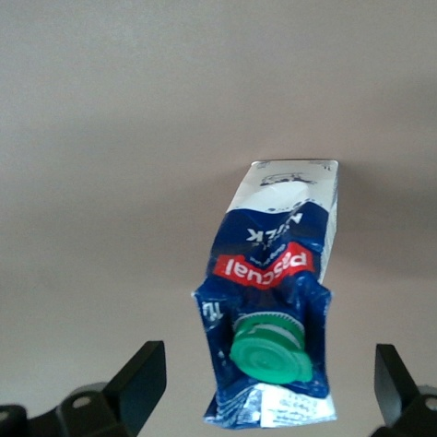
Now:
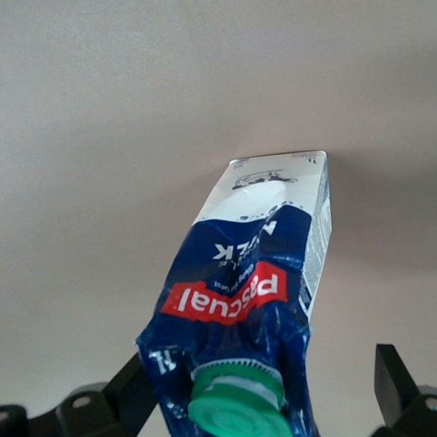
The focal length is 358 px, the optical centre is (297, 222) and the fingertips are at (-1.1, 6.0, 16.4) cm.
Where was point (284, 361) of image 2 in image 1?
[308, 318]
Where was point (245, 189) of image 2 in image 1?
[272, 186]
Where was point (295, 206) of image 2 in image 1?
[316, 203]
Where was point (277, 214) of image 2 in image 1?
[301, 208]
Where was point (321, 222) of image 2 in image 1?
[331, 221]
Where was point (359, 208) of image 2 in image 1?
[362, 214]
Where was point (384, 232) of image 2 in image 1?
[383, 237]
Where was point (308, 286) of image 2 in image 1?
[323, 269]
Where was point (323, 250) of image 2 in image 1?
[329, 246]
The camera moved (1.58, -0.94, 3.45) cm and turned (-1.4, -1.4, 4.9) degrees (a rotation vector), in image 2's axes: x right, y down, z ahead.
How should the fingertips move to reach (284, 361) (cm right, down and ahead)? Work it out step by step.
In image 1: (308, 318)
Lens distortion: small
Without the rotation = (308, 318) rotated by (1.4, 1.4, -4.9) degrees = (324, 307)
Parallax in y = 307 - 361 = -54 px
Pixels from centre = 307 - 222 = 85 px
Depth = (focal length × move down - pixels from centre × move ahead) / parallax = (358 × (-0.94) - 85 × 3.45) / (-54) = (-336.52 - 293.25) / (-54) = -629.77 / (-54) = 11.7 cm
Right of the camera = (x - centre x) × depth / focal length = (284 - 297) × 11.7 / 358 = -0.4 cm
Down from the camera = (y - centre y) × depth / focal length = (361 - 222) × 11.7 / 358 = 4.5 cm
Offset = (right, down, depth) - fingertips = (-0.4, 4.5, 11.7) - (-1.1, 6.0, 16.4) = (0.7, -1.5, -4.7) cm
Is that point where the fingertips would close? no
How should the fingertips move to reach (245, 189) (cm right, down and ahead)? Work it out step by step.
In image 1: (272, 186)
Lens distortion: small
Without the rotation = (272, 186) rotated by (1.4, 1.4, -4.9) degrees = (277, 179)
Parallax in x = 277 - 245 = 32 px
Pixels from centre = 277 - 297 = -20 px
Depth = (focal length × move right - pixels from centre × move ahead) / parallax = (358 × 1.58 - (-20) × 3.45) / 32 = (565.64 - (-69)) / 32 = 634.64 / 32 = 19.8 cm
Right of the camera = (x - centre x) × depth / focal length = (245 - 297) × 19.8 / 358 = -2.9 cm
Down from the camera = (y - centre y) × depth / focal length = (189 - 222) × 19.8 / 358 = -1.8 cm
Offset = (right, down, depth) - fingertips = (-2.9, -1.8, 19.8) - (-1.1, 6.0, 16.4) = (-1.8, -7.8, 3.4) cm
Is that point where the fingertips would close? no
